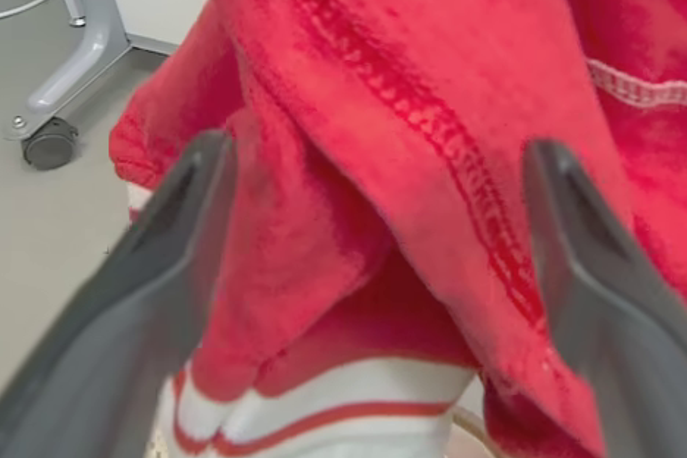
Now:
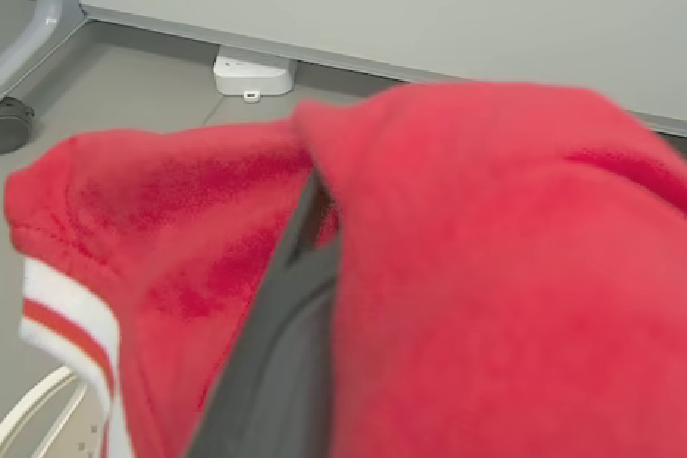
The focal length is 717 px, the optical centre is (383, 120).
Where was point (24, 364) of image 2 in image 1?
hidden
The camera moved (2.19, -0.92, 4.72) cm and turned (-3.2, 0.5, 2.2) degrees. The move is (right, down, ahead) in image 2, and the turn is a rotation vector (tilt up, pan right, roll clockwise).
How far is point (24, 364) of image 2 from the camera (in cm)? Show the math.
In image 1: hidden, so can't triangulate
Estimated depth: about 62.6 cm
